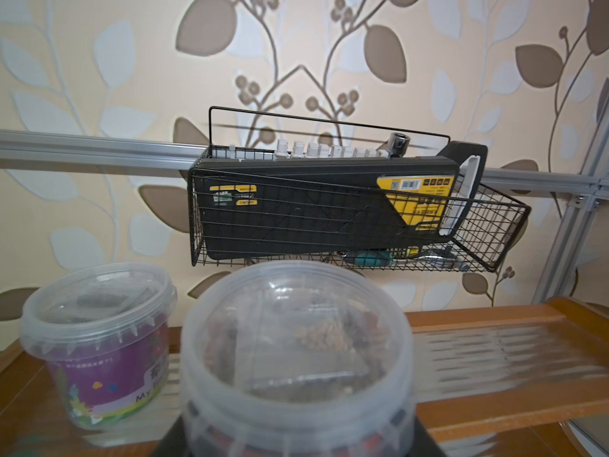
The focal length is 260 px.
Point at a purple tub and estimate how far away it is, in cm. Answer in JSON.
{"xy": [103, 347], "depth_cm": 12.0}
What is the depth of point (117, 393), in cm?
13.7
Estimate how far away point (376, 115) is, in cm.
40.6
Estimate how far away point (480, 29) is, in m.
0.399
